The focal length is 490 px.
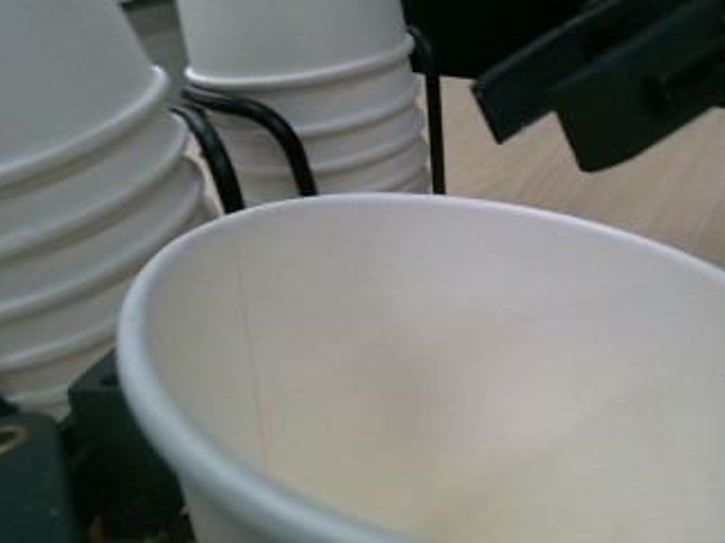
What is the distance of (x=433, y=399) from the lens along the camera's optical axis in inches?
3.98

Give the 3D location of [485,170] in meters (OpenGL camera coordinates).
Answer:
(0.096, 0.077, -0.371)

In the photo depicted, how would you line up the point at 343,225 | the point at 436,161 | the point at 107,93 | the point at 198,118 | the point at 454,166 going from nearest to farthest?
the point at 343,225, the point at 107,93, the point at 198,118, the point at 436,161, the point at 454,166

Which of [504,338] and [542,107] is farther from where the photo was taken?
[542,107]

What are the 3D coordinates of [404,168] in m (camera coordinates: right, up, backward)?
(0.017, 0.042, -0.198)

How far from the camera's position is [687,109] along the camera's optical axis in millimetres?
112

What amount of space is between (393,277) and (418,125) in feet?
0.401

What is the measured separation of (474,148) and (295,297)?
0.349 m

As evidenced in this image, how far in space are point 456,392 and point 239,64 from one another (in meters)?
0.128

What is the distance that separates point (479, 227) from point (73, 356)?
10.6 centimetres

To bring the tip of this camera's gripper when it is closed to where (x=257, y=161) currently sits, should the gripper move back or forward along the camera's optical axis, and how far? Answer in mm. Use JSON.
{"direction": "forward", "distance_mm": 70}

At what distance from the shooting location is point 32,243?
0.112 metres

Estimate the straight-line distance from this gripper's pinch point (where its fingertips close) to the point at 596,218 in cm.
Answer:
23.3

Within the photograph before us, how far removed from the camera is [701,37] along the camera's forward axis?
0.350ft

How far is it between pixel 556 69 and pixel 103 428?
6.72 inches

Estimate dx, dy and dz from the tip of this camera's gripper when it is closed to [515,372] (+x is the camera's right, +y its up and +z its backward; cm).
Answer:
(1.2, -1.3, 1.6)

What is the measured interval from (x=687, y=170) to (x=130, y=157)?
0.357 metres

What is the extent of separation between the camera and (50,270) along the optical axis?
0.118 meters

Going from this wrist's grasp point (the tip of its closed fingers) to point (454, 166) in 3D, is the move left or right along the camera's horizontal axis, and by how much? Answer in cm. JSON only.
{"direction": "right", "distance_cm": 5.4}

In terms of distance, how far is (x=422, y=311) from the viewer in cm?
9.9

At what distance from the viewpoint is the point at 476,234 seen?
9.6 cm

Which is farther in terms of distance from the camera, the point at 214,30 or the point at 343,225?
the point at 214,30

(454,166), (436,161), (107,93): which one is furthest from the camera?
(454,166)

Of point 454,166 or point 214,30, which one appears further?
point 454,166

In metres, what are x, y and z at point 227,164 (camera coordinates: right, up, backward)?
(-0.039, 0.032, -0.148)

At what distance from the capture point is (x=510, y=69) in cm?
16.6

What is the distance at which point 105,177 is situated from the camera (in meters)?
0.118
